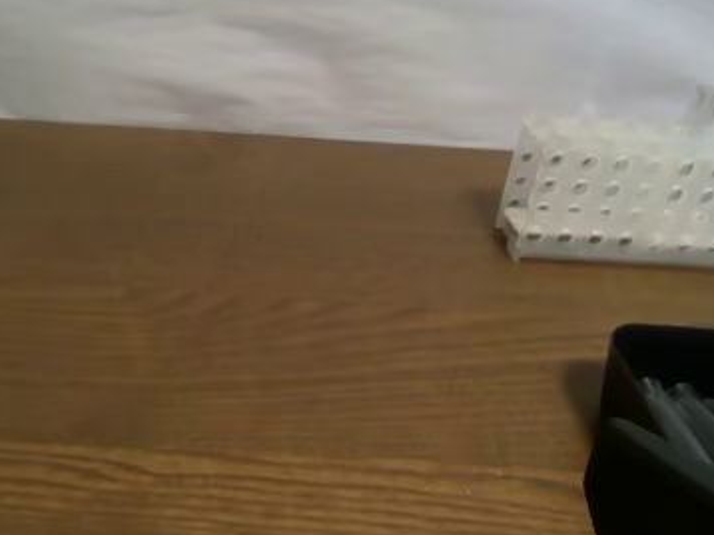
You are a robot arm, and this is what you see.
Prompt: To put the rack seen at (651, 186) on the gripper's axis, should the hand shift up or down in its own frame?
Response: down

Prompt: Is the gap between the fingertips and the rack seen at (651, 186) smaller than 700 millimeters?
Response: yes

